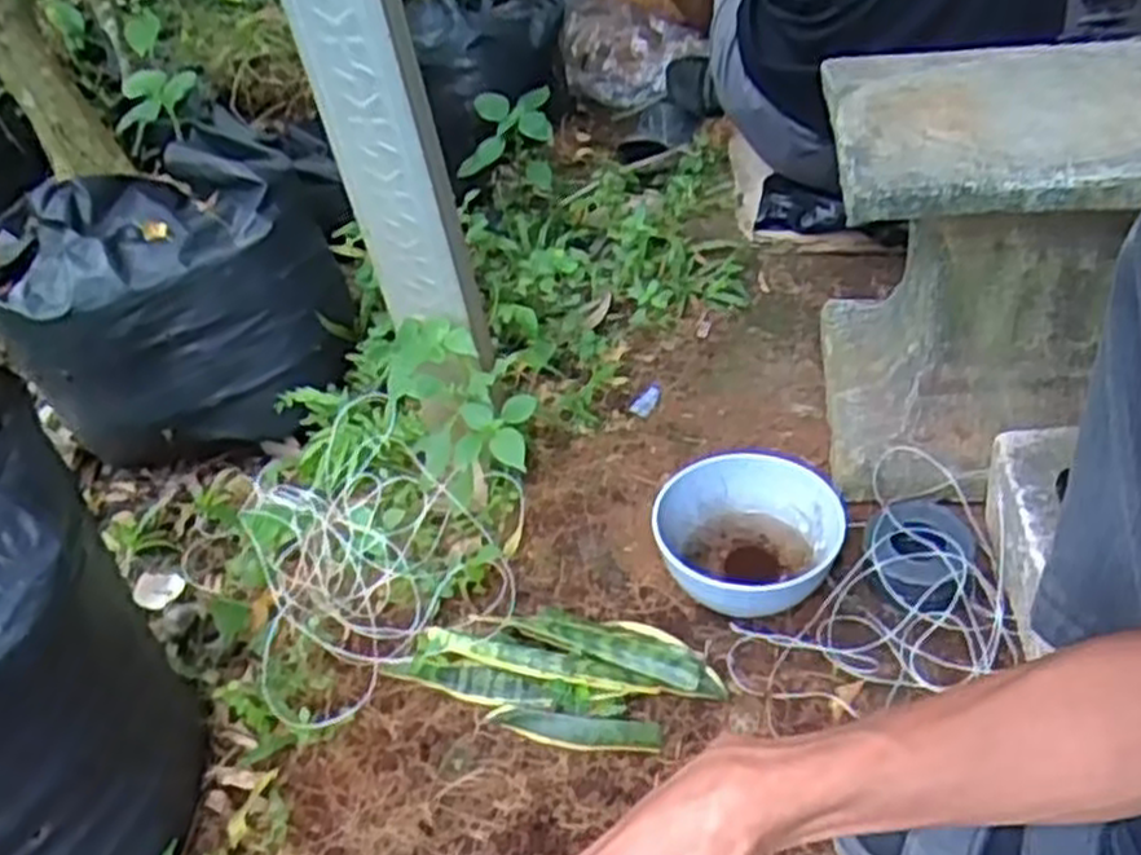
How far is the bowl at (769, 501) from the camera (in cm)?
78.3
